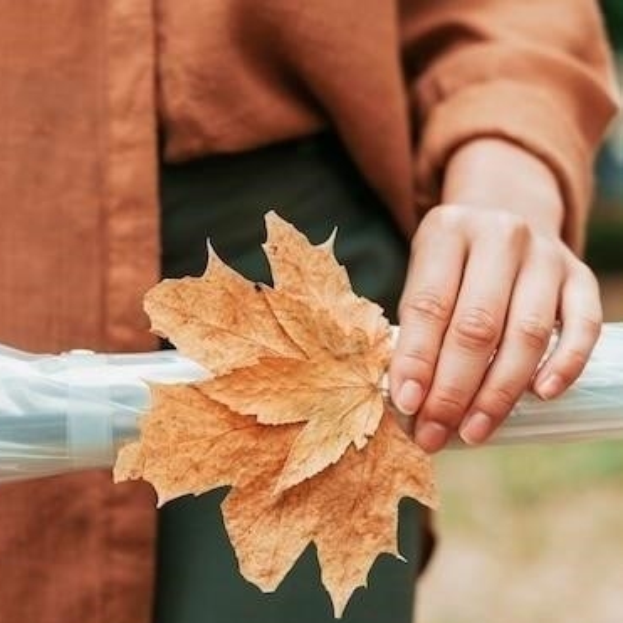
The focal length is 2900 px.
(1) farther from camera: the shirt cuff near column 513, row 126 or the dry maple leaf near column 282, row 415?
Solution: The shirt cuff.
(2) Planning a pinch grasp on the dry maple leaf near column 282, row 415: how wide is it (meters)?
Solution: Around 0.18 m.
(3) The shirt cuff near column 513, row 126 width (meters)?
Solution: Around 0.09 m.
